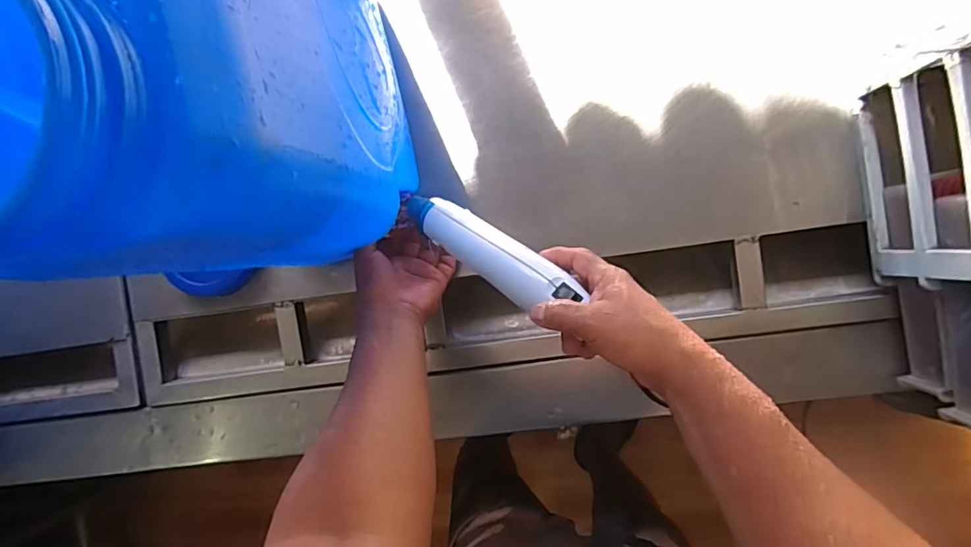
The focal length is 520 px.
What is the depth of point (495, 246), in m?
0.46
